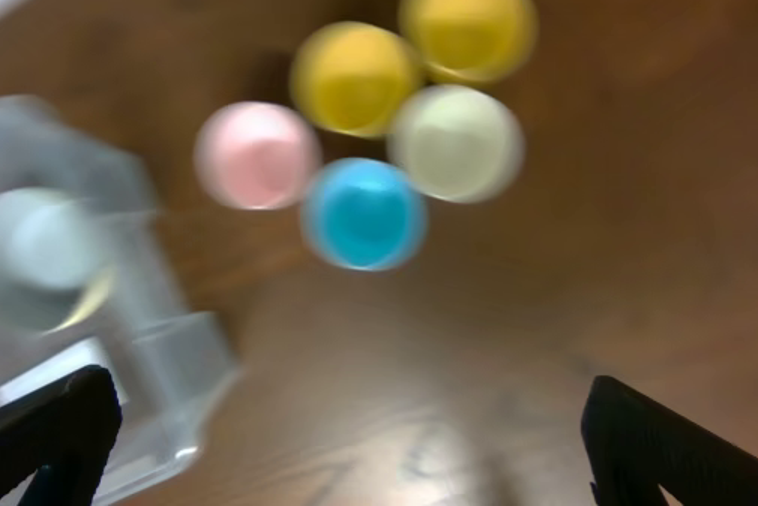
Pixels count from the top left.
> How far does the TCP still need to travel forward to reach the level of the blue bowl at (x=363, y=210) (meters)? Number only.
0.255
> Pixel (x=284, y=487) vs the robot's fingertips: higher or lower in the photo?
lower
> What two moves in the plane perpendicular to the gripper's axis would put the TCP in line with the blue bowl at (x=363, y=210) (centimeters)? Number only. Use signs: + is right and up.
(1.3, -6.0)
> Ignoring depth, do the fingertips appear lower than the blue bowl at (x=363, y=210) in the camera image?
yes
